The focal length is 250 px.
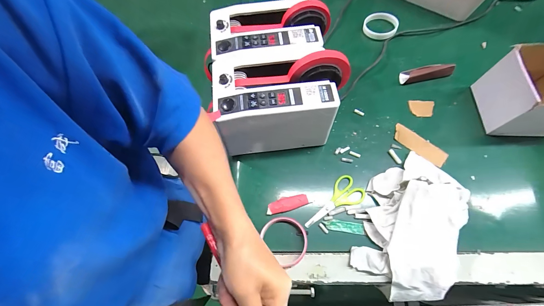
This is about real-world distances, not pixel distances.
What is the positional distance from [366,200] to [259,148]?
0.232 metres

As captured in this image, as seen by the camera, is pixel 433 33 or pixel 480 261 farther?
pixel 433 33

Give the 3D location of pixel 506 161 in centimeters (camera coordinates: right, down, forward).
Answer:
(47.8, 1.6, 50.7)

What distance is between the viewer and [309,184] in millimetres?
495

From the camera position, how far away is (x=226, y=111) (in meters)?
0.404

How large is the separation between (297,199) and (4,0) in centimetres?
43.2

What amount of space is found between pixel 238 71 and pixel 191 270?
37.4cm

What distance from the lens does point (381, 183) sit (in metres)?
0.477

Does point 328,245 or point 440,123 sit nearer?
point 328,245

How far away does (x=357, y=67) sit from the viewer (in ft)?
2.083

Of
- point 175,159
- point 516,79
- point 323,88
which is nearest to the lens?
point 175,159

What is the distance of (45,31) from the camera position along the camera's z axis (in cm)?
16.1

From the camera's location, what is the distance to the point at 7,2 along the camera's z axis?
14.4 centimetres

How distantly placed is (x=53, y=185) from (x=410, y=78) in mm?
646

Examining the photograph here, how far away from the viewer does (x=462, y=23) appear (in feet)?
2.146

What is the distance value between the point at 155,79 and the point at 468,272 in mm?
550

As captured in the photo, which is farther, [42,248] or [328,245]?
[328,245]

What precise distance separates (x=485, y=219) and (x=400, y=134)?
231mm

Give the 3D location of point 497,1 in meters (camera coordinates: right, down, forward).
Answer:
(0.631, -0.424, 0.695)

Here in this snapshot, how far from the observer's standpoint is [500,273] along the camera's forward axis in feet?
1.369

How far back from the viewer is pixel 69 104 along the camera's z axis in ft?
0.652

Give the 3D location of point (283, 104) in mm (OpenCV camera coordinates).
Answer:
(18, -80, 404)

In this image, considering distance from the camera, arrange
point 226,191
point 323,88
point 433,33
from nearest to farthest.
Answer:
1. point 226,191
2. point 323,88
3. point 433,33
